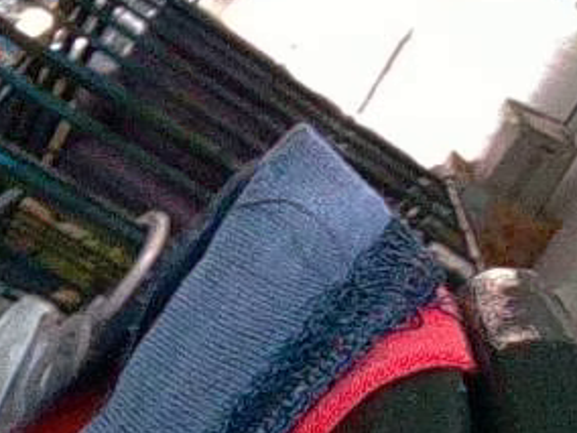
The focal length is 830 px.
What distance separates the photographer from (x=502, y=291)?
0.09 metres

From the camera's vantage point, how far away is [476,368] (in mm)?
78

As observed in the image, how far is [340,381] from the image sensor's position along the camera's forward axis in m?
0.07

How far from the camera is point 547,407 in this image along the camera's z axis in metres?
0.07

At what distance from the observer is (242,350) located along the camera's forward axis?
0.08 meters

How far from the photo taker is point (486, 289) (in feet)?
0.30

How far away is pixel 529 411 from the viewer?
68 millimetres

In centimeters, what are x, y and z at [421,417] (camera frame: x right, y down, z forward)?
(1.1, 1.7, 6.9)

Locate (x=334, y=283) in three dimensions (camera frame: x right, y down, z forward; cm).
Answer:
(0.5, 0.7, 7.9)

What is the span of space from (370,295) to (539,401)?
1.9cm

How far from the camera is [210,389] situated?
0.254 feet

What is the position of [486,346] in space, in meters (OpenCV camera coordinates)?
(0.020, 0.013, 0.080)

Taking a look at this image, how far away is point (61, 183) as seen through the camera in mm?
453
